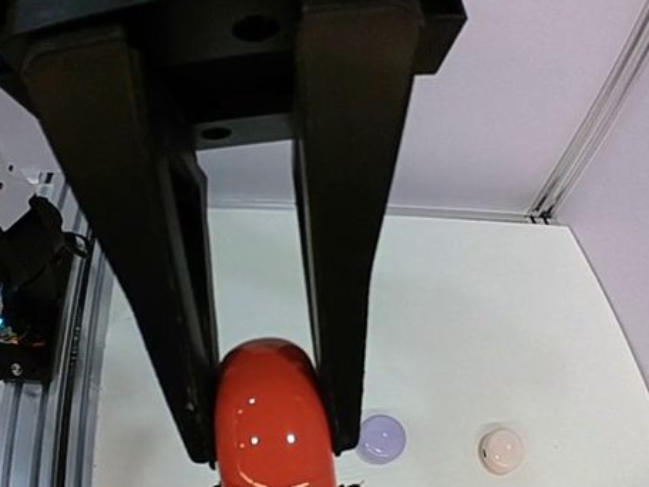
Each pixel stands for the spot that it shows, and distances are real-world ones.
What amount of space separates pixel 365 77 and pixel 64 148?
4.6 cm

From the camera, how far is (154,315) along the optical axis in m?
0.07

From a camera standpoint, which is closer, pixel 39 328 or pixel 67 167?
pixel 67 167

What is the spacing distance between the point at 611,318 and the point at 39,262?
29.34 inches

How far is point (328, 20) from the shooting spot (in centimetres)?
6.5

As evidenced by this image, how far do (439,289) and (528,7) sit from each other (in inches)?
15.07

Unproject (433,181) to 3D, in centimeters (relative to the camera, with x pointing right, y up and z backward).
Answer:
(17.1, 9.7, -74.8)

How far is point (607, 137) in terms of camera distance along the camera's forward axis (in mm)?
672

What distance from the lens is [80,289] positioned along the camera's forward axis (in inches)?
19.47

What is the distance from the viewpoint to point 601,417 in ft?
1.72

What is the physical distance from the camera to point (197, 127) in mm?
113

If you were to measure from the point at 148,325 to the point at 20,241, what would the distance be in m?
0.37

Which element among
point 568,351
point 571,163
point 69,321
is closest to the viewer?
point 69,321

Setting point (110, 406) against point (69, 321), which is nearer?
point (110, 406)

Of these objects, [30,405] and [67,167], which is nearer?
[67,167]

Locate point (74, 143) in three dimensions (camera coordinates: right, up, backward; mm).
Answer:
(-37, 15, -66)

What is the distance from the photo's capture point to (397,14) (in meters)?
0.07

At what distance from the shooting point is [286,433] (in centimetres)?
7.3

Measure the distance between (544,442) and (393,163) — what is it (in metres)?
0.54

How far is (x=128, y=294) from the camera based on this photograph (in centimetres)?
7.3

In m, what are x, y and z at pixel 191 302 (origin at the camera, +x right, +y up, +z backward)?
(-0.024, -0.011, -0.085)

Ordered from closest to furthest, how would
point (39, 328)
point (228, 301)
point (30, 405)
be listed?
1. point (30, 405)
2. point (39, 328)
3. point (228, 301)

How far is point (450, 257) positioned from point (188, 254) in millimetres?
586
